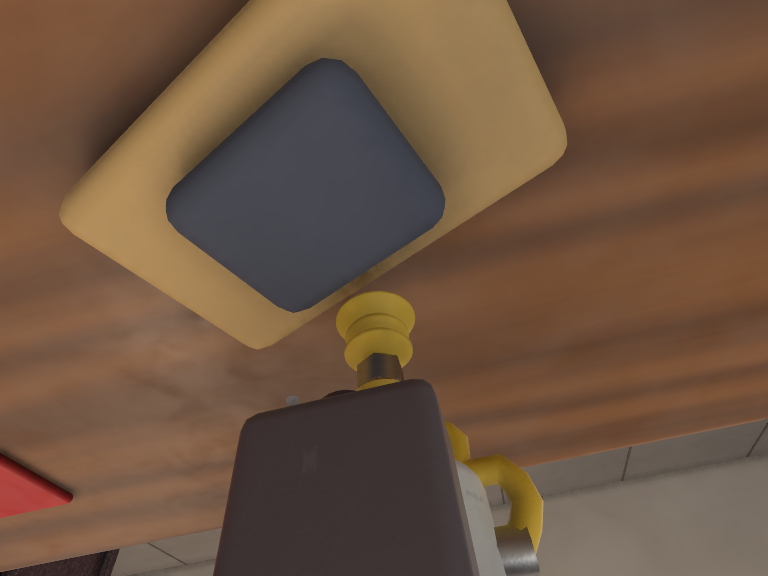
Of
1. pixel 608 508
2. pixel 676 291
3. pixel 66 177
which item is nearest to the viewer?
pixel 66 177

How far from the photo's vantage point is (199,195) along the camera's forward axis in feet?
0.328

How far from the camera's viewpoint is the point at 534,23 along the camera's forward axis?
117mm

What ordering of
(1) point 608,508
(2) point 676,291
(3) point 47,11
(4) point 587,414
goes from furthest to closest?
(1) point 608,508
(4) point 587,414
(2) point 676,291
(3) point 47,11

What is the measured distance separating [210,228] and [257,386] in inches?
4.85

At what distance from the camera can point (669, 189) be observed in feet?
0.510

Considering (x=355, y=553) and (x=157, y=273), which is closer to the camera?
(x=355, y=553)

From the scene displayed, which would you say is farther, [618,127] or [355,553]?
[618,127]

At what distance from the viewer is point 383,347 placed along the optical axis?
0.120m

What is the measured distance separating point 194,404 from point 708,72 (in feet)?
0.800

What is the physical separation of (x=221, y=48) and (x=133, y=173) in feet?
0.131

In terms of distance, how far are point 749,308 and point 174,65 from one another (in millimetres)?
254

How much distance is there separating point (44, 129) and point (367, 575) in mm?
146

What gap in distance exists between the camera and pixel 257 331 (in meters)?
0.151

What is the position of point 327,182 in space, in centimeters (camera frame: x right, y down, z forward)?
(-1.3, -2.4, 10.0)

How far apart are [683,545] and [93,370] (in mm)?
2525

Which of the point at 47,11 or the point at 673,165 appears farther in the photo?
the point at 673,165

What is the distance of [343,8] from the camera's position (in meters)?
0.091

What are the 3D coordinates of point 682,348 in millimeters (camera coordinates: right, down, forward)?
(151, 31, 217)

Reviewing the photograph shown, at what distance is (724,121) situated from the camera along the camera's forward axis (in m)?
0.140

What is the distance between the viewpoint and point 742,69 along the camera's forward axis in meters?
0.130

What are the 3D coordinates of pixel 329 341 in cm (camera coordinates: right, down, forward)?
(-2.4, 2.4, 19.3)

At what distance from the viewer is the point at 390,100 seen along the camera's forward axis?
0.342 feet
